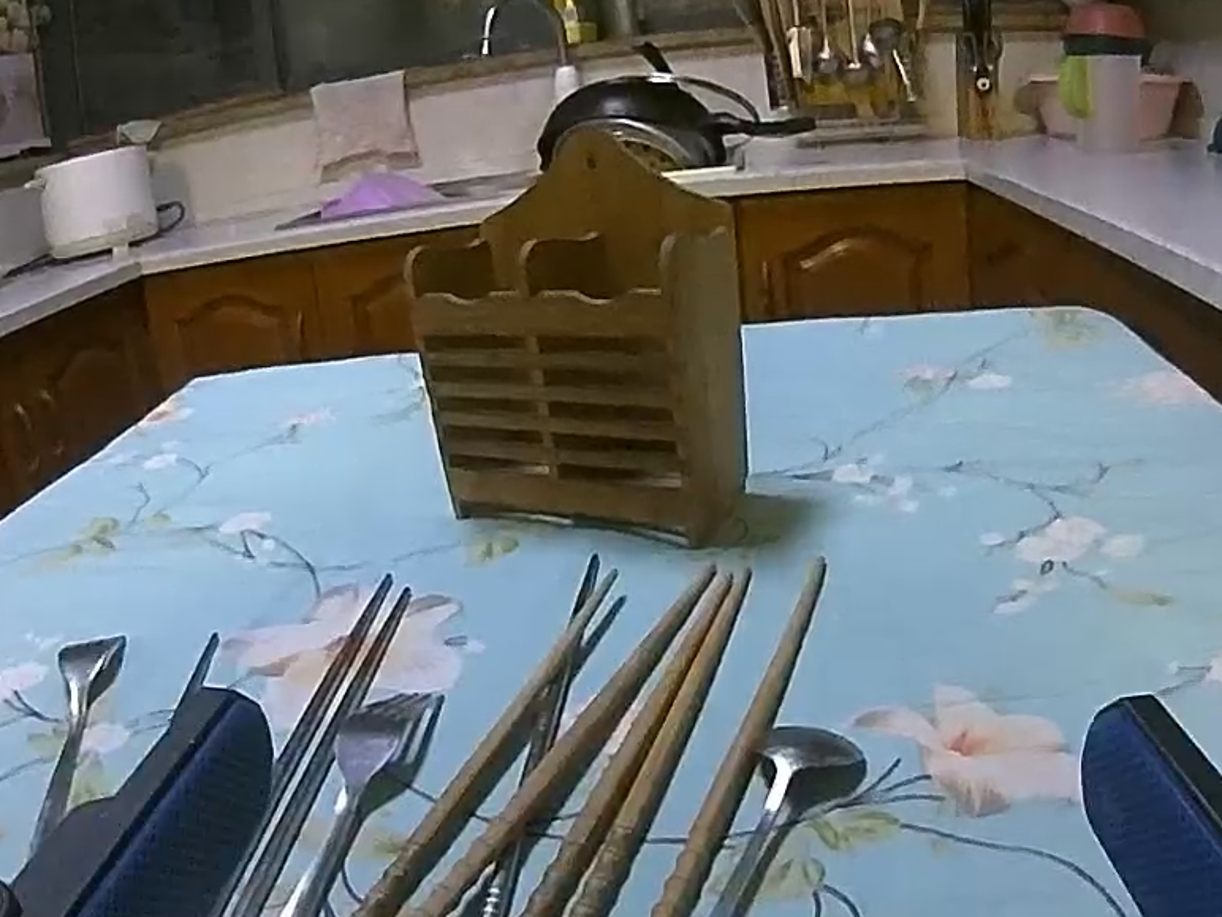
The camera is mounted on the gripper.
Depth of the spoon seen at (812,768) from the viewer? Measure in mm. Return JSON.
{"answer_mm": 282}
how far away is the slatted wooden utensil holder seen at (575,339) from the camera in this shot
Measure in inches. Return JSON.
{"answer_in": 16.9}
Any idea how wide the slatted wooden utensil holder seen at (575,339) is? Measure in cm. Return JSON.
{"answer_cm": 15.6}
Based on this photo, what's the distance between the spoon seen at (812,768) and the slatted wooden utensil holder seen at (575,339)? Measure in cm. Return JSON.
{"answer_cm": 22.0}
